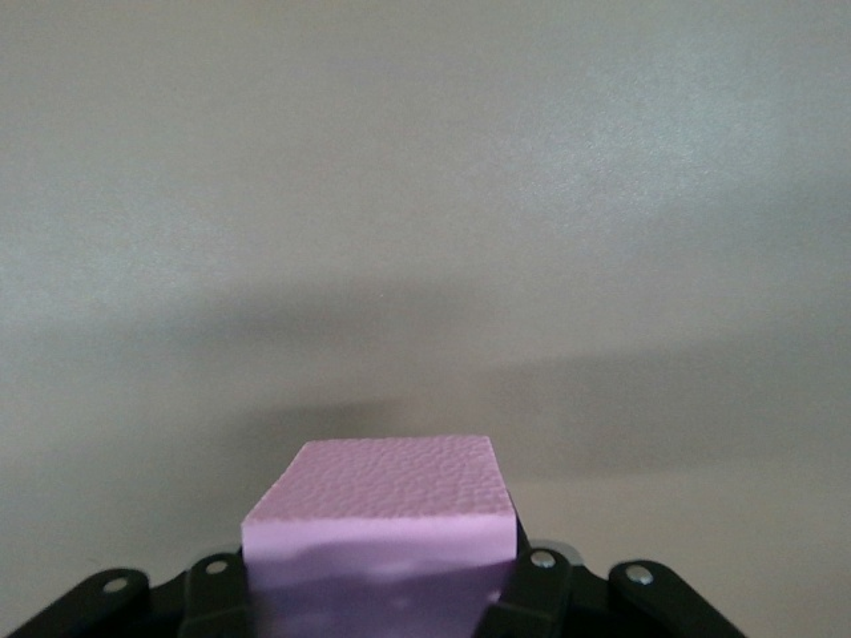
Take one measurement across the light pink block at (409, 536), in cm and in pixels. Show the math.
Real size ~ 6.1 cm
Edges: (242, 536), (515, 536)
Size in pixels = 515 - 242 = 273 px
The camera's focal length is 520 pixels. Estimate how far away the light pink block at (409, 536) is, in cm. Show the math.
Depth = focal length * real size / size in pixels = 520 * 6.1 / 273 = 11.6 cm
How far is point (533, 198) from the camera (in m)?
0.25
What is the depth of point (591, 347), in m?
0.26
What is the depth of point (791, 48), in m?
0.24
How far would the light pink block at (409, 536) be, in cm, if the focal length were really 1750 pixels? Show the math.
Depth = focal length * real size / size in pixels = 1750 * 6.1 / 273 = 39.1 cm
